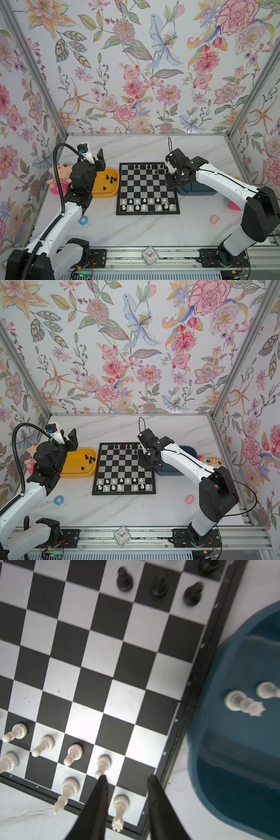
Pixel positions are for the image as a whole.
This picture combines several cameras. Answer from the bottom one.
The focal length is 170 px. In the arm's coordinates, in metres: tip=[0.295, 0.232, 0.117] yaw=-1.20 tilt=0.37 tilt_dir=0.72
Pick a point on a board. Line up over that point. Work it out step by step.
Board: pixel (70, 653)
Spot straight below the gripper: (135, 727)
Error right in the image ≈ -0.068 m
Error up in the image ≈ 0.074 m
Image right, in the arm's axes = (cos(yaw), sin(yaw)) = (cos(-1.20), sin(-1.20)) = (0.362, -0.932)
Image up, in the arm's axes = (-sin(yaw), cos(yaw)) = (0.932, 0.362)
Move = error right × image right + error up × image up = -0.068 × (0.362, -0.932) + 0.074 × (0.932, 0.362) = (0.044, 0.090) m
New position = tip + move = (0.295, 0.232) + (0.044, 0.090) = (0.339, 0.322) m
Distance to move = √(0.044² + 0.090²) = 0.100 m
Lined up to begin with (within 0.02 m)? 0.100 ≥ 0.02, so no
